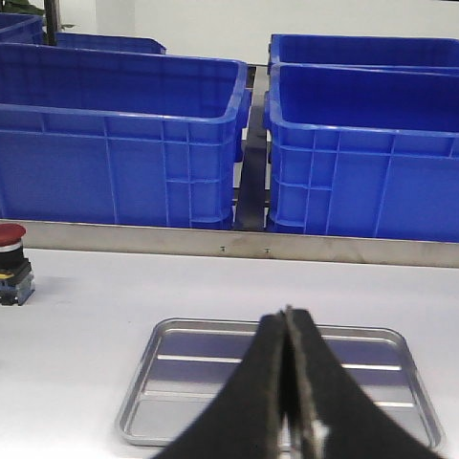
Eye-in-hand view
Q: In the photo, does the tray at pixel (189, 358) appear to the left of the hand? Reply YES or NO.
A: YES
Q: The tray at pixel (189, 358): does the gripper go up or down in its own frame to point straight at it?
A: down
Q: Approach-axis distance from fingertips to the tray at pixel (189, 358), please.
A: 24.1 cm
